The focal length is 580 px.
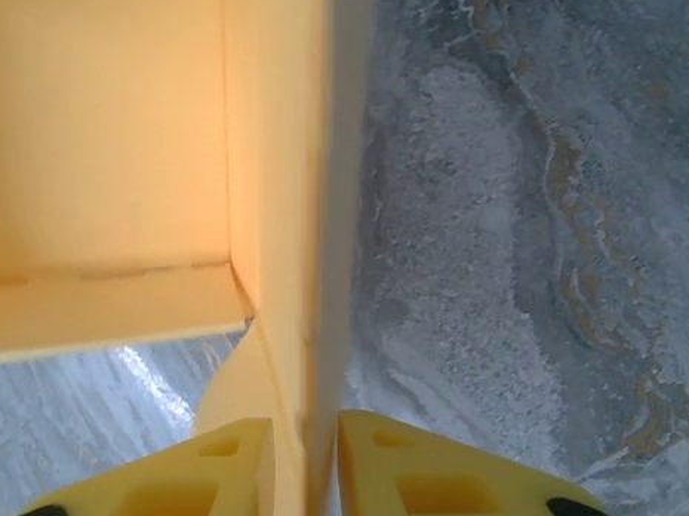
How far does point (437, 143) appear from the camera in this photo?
23.6 cm

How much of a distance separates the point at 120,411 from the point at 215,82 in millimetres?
159

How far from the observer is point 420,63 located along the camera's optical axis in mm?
237

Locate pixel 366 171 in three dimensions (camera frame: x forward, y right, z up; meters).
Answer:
(0.242, 0.009, 0.036)

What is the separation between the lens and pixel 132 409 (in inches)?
10.30

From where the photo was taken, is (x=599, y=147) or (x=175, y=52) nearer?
(x=175, y=52)

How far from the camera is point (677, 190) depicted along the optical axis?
22.1 centimetres

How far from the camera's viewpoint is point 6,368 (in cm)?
27.4

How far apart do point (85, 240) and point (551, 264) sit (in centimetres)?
17.7

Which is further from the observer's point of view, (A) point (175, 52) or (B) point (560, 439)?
(B) point (560, 439)

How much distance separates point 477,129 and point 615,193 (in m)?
0.056

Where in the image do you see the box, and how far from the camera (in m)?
[91,116], 0.189 m

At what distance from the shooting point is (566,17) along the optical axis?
0.227 metres

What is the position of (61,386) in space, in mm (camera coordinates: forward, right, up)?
(268, -135, -61)

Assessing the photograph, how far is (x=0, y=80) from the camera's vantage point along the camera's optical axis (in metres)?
0.177

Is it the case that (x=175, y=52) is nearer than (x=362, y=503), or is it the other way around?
(x=362, y=503)

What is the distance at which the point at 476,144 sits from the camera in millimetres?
234

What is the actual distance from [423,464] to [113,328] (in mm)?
157
